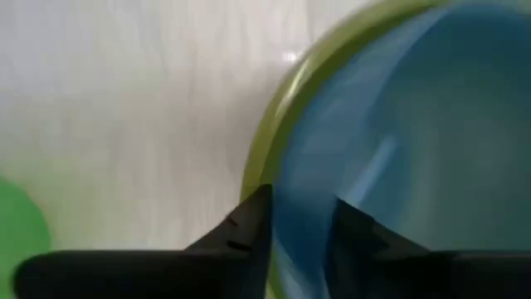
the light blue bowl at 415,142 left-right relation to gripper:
right
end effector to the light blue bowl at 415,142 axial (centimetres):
4.1
